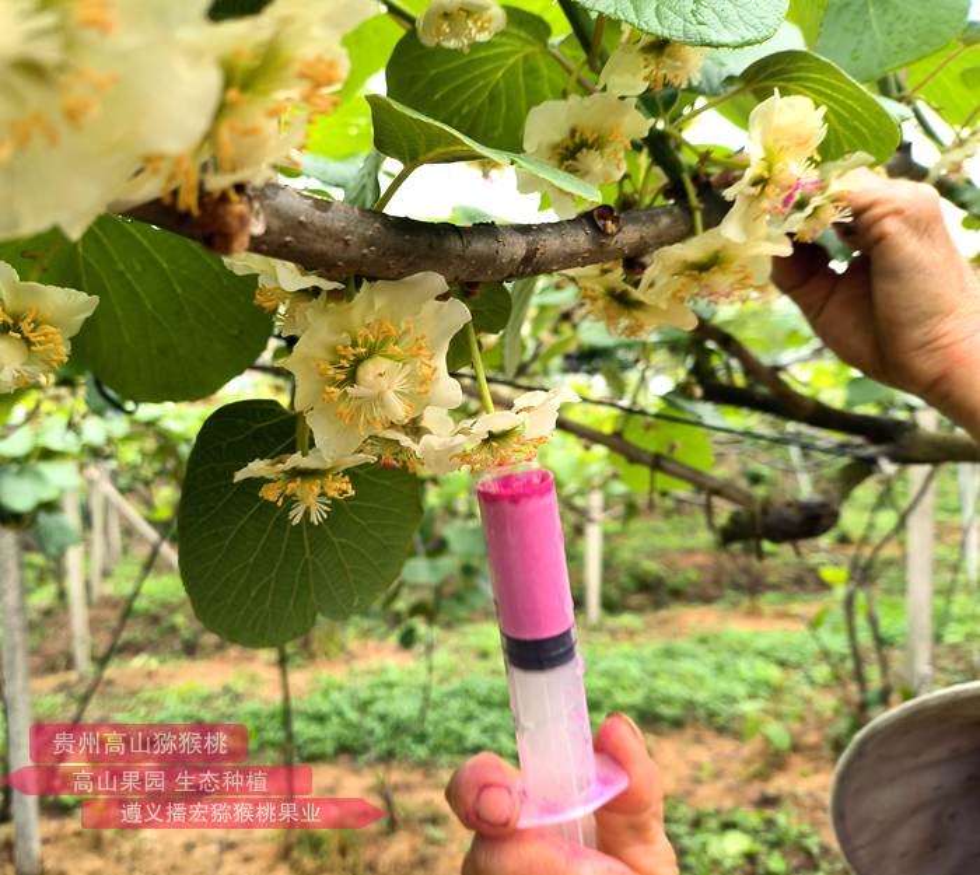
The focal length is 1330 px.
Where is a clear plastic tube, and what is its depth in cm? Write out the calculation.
Position in the image: (542, 657)
Endpoints: (511, 472), (576, 842)
Size in pixels = √((576 − 511)² + (842 − 472)²) = 376 px
Physical size ≈ 10.6 cm
Distance from the camera = focal length × physical size ÷ size in pixels = 1330 × 10.6 ÷ 376 = 37.5 cm
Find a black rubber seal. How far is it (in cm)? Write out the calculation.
Position in the image: (541, 651)
Endpoints: (507, 654), (574, 647)
Size in pixels = √((574 − 507)² + (654 − 647)²) = 67 px
Physical size ≈ 1.9 cm
Distance from the camera = focal length × physical size ÷ size in pixels = 1330 × 1.9 ÷ 67 = 37.7 cm
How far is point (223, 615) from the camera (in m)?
0.429
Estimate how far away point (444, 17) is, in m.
0.372
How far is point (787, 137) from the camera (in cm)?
37.3
